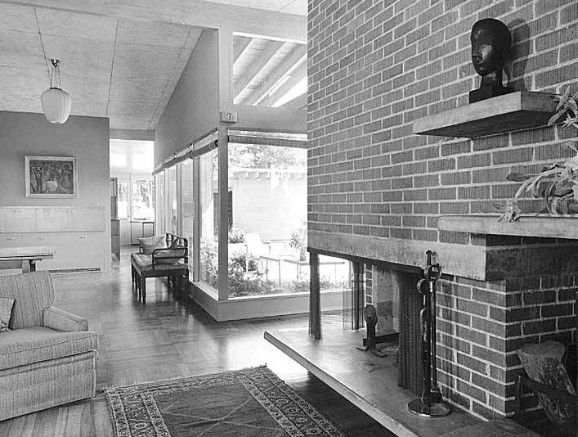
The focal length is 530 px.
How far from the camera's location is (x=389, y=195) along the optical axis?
302 centimetres

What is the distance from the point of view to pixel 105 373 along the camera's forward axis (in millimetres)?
3859

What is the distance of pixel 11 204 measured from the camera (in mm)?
9295

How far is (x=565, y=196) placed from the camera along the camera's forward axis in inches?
70.6

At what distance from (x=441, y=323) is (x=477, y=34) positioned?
1.37 m

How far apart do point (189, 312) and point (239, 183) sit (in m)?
1.60

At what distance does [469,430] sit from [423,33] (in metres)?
1.88

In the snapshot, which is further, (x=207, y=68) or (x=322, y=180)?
(x=207, y=68)

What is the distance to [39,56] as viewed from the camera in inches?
266

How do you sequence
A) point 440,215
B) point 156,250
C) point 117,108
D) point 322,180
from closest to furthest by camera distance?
1. point 440,215
2. point 322,180
3. point 156,250
4. point 117,108

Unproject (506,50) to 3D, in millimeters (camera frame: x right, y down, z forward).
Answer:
(869, -671, 2125)

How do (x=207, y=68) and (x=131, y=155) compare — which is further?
(x=131, y=155)

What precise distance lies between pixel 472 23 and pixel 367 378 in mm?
1851

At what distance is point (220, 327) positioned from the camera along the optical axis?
5287 millimetres

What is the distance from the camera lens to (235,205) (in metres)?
5.70

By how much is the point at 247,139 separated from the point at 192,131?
163 centimetres

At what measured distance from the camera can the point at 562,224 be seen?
5.49 ft

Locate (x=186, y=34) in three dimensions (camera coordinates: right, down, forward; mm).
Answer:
(-1196, -2149, 6263)

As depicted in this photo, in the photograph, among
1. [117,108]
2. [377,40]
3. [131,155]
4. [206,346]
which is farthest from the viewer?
[131,155]

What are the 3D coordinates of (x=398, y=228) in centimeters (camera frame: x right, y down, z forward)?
(61, 6, 294)

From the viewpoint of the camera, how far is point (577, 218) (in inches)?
66.3

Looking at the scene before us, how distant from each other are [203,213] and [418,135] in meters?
4.18

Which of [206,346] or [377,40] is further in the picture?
[206,346]
